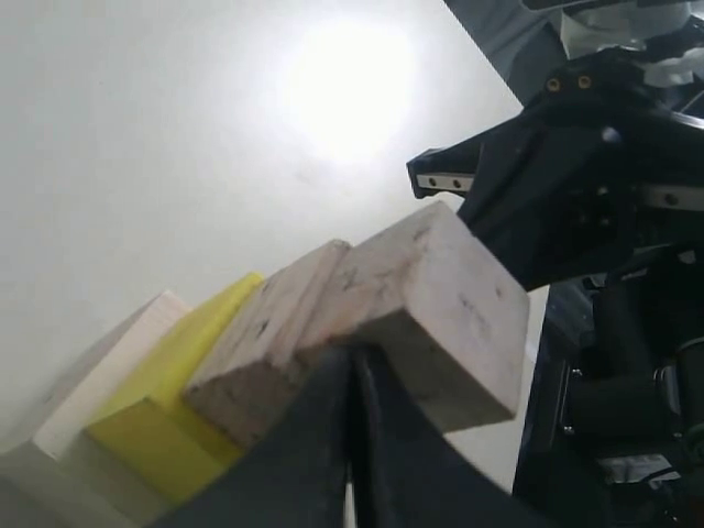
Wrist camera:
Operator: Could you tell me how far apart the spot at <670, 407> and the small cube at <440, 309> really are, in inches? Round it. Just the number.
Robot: 17
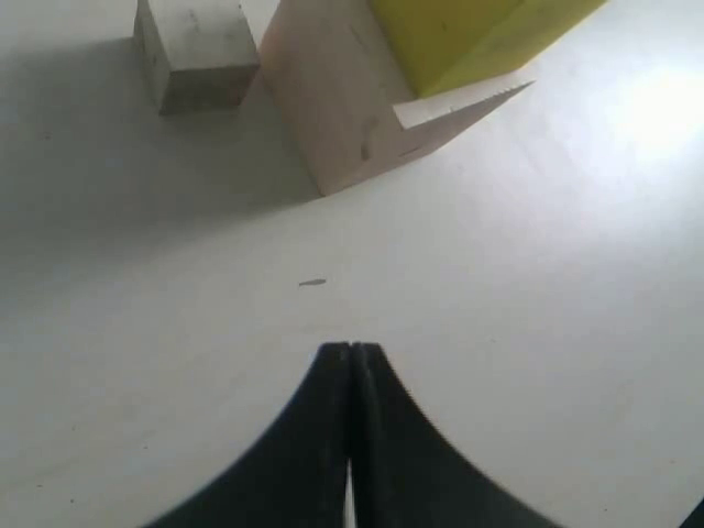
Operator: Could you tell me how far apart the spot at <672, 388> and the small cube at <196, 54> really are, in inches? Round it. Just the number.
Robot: 13
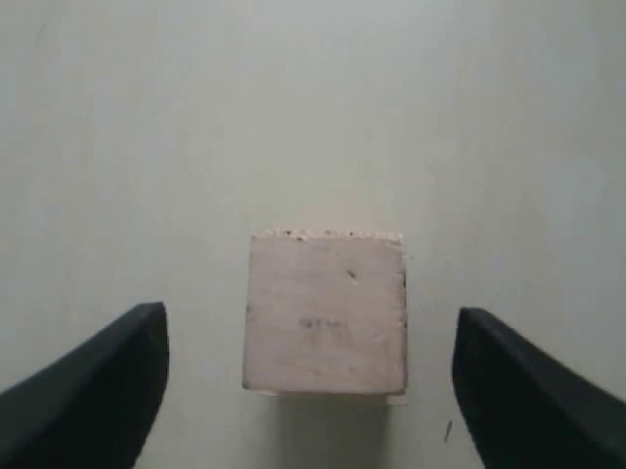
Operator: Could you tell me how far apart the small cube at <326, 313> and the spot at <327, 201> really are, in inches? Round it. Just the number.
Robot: 10
